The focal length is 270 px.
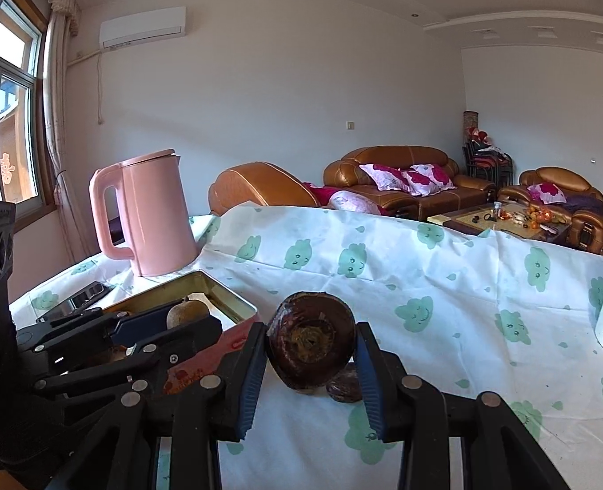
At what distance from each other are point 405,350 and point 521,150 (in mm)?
4444

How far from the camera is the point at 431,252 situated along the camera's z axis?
1.158 ft

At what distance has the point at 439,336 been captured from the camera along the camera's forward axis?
0.25m

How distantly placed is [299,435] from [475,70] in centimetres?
516.0

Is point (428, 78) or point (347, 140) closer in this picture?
point (347, 140)

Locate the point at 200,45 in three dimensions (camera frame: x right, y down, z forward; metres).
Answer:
(-0.936, -1.858, 1.892)

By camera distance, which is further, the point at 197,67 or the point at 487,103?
the point at 487,103

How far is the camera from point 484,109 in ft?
10.80

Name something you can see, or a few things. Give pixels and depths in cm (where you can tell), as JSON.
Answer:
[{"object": "dark brown fruit", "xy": [310, 353], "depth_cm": 10.1}, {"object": "tin", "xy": [220, 295]}]

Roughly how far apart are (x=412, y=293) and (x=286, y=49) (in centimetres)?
281.7

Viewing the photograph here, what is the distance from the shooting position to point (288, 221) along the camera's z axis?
1.602 feet

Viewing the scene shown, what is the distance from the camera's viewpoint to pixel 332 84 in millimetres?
2571

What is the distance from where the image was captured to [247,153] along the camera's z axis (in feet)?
7.95

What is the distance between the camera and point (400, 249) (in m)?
0.38

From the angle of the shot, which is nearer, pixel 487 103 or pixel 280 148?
pixel 280 148

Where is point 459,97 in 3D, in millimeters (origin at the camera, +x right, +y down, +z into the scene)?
(2573, -2481, 3465)

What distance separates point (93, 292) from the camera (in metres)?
0.37

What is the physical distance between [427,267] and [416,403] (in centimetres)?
32.6
